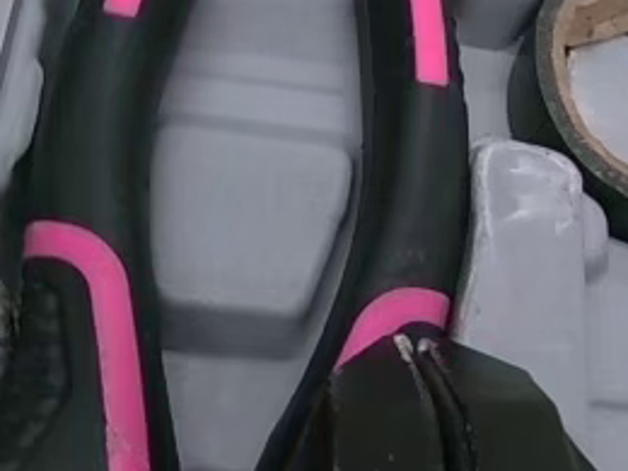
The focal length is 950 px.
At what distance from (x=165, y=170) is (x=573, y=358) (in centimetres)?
5.4

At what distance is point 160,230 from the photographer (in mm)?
114

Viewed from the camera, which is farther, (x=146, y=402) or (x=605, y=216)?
(x=605, y=216)

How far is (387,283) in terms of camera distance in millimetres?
104

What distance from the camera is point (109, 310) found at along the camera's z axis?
95mm

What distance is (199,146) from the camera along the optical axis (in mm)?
120

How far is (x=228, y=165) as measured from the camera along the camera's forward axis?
119 mm

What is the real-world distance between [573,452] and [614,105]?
0.225 ft

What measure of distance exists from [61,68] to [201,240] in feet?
0.082

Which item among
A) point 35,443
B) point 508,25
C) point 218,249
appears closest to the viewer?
point 35,443

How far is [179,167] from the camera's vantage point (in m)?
0.118

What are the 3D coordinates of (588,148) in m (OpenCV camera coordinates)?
(0.034, -0.011, 0.119)

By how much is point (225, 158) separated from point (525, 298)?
4.1 centimetres

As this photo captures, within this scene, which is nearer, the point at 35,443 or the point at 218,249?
the point at 35,443

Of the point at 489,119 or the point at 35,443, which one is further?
the point at 489,119

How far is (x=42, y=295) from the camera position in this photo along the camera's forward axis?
9.6 centimetres

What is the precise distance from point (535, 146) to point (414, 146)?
0.069 ft

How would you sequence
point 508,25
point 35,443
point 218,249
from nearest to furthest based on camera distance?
point 35,443 → point 218,249 → point 508,25

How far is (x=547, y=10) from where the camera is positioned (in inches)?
4.96

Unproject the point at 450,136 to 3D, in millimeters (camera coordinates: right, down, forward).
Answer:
(16, -12, 113)

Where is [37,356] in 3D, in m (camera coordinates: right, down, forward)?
(-0.027, 0.012, 0.094)

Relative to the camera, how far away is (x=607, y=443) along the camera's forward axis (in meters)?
0.110

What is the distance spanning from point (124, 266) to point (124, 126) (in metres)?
0.017
